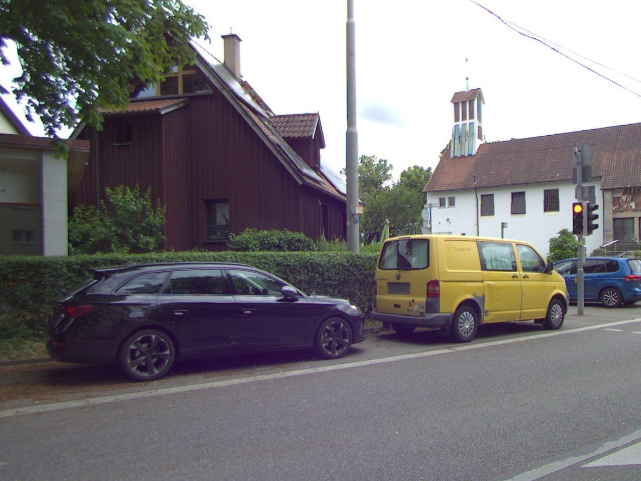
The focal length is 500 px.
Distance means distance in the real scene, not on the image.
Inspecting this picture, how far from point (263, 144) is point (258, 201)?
1.80 m

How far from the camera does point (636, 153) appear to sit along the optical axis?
145 ft

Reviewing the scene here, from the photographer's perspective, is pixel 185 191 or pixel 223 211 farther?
pixel 223 211

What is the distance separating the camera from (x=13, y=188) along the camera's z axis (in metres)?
12.8

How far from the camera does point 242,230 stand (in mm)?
14728

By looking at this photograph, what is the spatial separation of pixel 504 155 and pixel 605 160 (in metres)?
10.8

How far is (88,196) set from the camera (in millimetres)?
16577

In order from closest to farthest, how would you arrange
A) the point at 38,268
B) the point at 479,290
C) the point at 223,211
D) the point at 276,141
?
the point at 38,268, the point at 479,290, the point at 276,141, the point at 223,211

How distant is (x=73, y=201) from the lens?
60.3 feet

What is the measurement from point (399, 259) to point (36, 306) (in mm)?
6439

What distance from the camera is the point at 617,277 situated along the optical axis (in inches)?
595

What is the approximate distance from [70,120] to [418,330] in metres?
7.52

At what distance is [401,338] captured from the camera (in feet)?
30.1

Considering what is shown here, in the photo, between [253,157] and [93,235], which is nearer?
[93,235]

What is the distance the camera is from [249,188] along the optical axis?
16526 mm

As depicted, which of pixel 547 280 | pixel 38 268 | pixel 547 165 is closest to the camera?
pixel 38 268

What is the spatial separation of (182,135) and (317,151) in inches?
216

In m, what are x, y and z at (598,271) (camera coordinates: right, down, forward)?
(9.07, 0.97, 15.50)

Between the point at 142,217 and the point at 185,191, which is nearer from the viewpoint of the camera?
the point at 142,217

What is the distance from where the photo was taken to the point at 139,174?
16.1m

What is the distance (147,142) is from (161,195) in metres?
1.65

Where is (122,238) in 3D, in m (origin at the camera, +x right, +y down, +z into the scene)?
(-5.77, -0.05, 15.15)

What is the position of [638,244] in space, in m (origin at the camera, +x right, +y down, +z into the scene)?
(24.47, 0.26, 36.31)
